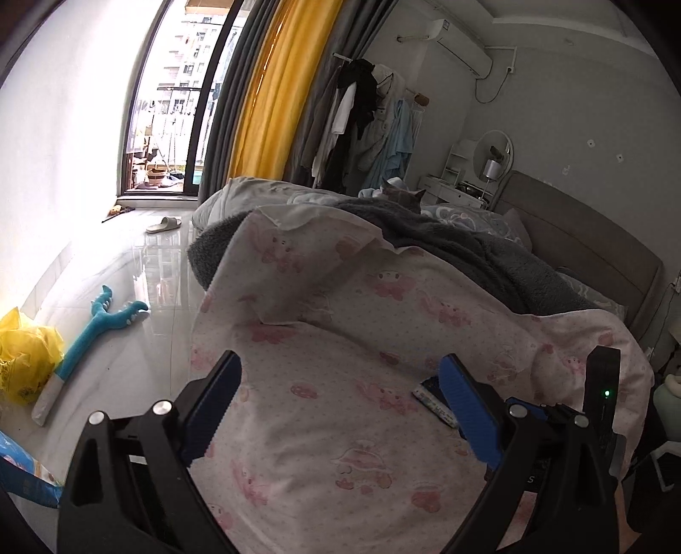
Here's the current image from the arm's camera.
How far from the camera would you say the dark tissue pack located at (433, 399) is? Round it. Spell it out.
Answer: twenty-seven centimetres
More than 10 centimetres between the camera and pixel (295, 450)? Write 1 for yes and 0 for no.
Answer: 1
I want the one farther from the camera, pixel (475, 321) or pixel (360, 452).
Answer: pixel (475, 321)
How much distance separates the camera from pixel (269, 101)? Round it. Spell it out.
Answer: one hundred forty centimetres
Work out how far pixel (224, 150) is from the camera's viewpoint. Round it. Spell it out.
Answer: one hundred forty-seven centimetres
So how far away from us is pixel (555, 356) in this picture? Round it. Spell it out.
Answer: thirty centimetres
